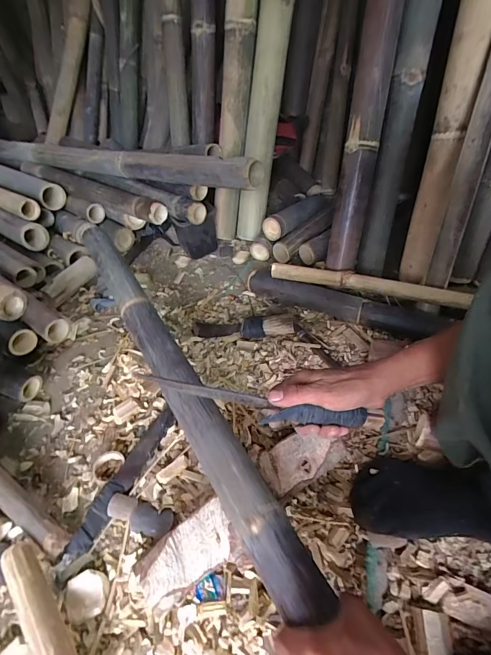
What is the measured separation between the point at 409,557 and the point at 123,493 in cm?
41.8

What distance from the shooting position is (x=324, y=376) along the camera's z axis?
399 millimetres

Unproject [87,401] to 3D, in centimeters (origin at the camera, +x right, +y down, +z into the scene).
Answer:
(-31.5, 14.7, 67.9)

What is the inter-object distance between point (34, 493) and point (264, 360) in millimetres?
457

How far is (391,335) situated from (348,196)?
30.1 centimetres

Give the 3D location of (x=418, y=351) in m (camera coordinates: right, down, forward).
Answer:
(0.200, 0.028, 0.395)

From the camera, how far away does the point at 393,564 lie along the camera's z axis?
0.449 metres

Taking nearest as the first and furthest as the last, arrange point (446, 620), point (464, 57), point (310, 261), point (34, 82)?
1. point (446, 620)
2. point (464, 57)
3. point (310, 261)
4. point (34, 82)

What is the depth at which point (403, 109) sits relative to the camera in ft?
2.170

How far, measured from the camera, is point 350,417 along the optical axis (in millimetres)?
414

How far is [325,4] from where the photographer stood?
1.038 metres

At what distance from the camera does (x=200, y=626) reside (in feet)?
1.377

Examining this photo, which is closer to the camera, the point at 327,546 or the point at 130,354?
the point at 327,546

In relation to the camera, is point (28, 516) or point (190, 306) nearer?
point (28, 516)

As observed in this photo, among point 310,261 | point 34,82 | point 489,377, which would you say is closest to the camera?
point 489,377

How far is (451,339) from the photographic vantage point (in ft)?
1.278

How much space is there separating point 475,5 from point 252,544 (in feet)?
2.947

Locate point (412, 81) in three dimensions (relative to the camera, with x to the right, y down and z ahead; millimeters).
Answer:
(313, -461, 640)

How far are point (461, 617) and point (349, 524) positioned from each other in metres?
0.149

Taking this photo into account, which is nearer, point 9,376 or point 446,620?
point 446,620

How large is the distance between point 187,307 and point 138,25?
40.83 inches

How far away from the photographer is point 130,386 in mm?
682

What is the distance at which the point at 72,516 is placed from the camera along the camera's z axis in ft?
1.769
